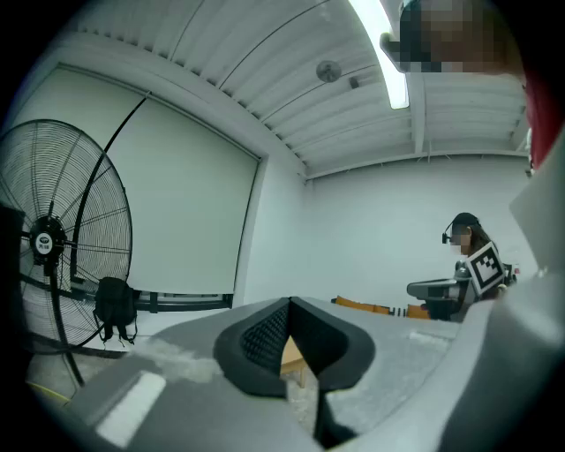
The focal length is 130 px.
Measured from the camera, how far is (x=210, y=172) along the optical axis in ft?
4.36

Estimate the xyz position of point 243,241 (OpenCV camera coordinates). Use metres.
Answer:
(-0.515, 0.175, 1.613)

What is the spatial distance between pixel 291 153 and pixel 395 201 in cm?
172.4

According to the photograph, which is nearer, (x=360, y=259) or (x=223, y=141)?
(x=223, y=141)

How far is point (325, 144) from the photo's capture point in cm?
177.9

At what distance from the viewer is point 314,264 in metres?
2.02

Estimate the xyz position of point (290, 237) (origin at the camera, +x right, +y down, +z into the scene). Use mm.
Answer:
(84, 161, 2028)

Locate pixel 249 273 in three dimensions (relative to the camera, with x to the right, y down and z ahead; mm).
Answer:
(-401, 523, 1448)

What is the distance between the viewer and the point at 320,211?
218.1cm

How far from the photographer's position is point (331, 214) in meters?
2.05

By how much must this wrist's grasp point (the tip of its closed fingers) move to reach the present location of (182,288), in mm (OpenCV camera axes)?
(-1021, 550, 952)

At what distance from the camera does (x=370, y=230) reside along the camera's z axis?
1.64 meters

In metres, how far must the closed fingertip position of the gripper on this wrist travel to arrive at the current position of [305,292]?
2.13

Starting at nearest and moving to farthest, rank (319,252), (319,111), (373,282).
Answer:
1. (319,111)
2. (373,282)
3. (319,252)

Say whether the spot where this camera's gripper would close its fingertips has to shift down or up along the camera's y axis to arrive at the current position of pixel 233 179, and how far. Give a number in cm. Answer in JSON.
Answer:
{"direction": "up", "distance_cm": 65.3}

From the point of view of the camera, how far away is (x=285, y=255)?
193.0 centimetres

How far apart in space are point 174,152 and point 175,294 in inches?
59.92

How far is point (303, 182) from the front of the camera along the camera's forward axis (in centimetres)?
241.5

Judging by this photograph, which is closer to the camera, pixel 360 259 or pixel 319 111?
pixel 319 111

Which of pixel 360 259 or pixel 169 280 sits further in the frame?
pixel 360 259

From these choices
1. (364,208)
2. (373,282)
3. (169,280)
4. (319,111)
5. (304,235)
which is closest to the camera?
(169,280)

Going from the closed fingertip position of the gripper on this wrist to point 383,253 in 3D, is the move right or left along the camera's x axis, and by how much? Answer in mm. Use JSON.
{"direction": "right", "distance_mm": 1261}

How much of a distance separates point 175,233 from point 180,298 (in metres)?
0.80

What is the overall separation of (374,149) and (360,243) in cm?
143.8

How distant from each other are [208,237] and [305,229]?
1.51m

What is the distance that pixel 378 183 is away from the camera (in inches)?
66.44

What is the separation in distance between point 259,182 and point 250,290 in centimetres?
138.1
